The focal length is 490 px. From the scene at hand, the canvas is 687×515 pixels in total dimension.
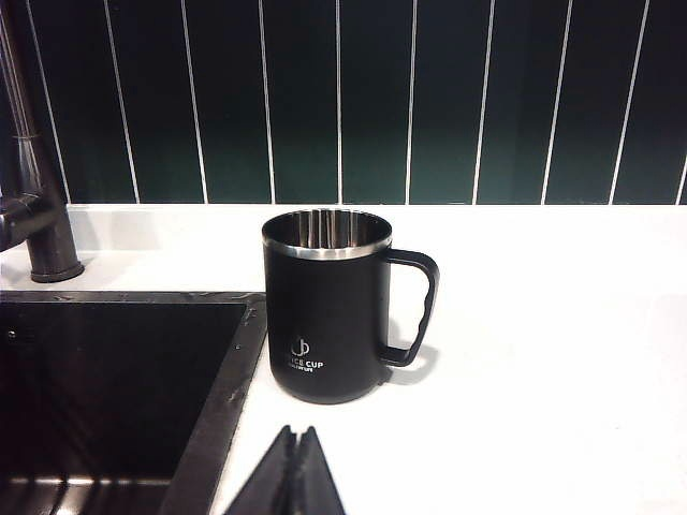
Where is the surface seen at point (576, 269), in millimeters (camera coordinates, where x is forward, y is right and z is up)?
(528, 245, -15)

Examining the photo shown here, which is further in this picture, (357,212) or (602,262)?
(602,262)

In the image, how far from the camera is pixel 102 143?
0.538 meters

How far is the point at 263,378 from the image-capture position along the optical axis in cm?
34.4

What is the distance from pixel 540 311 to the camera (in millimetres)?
440

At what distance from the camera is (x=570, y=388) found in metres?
0.335

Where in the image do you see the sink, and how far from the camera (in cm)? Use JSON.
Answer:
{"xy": [108, 398], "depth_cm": 47.0}

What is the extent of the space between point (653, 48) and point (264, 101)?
40.1 centimetres

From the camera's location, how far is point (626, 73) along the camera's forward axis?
0.504 metres

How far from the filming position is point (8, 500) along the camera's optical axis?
1.561ft

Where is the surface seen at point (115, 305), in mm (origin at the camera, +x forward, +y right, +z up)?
(438, -209, -44)

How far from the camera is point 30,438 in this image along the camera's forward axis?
0.483m

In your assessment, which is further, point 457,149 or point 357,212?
point 457,149

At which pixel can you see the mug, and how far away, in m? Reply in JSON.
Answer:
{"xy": [327, 315], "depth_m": 0.289}

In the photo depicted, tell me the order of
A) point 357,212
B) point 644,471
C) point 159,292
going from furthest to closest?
1. point 159,292
2. point 357,212
3. point 644,471

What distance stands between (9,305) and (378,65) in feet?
1.369

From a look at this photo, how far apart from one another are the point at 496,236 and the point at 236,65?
33.9 cm

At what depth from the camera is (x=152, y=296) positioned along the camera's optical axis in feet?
1.467

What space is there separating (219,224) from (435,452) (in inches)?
14.60
